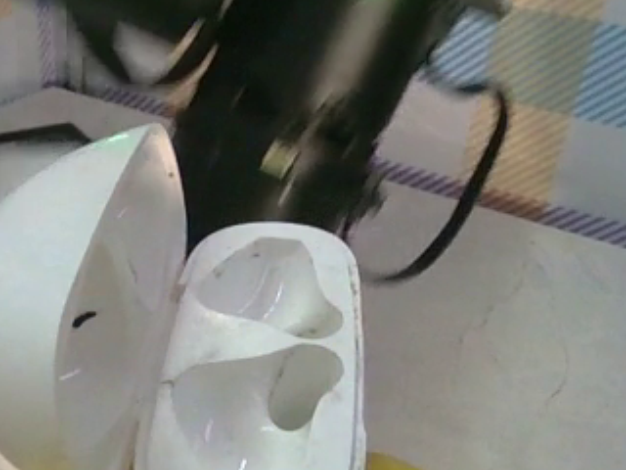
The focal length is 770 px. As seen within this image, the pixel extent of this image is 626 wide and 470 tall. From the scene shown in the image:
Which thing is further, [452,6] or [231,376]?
[452,6]

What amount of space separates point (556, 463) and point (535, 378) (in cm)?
7.3

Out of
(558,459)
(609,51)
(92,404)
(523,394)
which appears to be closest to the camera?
(92,404)

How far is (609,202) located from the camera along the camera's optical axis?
74.4 centimetres

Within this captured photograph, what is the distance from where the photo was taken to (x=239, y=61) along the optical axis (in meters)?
0.205

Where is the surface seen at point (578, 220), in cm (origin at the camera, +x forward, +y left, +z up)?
(76.2, -25.4, 1.4)

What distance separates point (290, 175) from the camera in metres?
0.205

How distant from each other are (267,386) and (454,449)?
0.383 meters

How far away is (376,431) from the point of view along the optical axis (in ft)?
1.421

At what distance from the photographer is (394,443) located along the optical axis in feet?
1.401

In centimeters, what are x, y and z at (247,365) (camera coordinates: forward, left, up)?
(7.1, 0.6, -1.2)

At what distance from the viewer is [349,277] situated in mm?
84

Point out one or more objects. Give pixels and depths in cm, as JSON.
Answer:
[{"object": "small white plastic charging case", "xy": [259, 423], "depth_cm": 6.9}]

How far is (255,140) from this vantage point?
0.666ft

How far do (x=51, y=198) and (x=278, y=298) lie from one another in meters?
0.026

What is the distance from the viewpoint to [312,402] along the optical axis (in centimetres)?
7.3

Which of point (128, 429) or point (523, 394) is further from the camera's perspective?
point (523, 394)
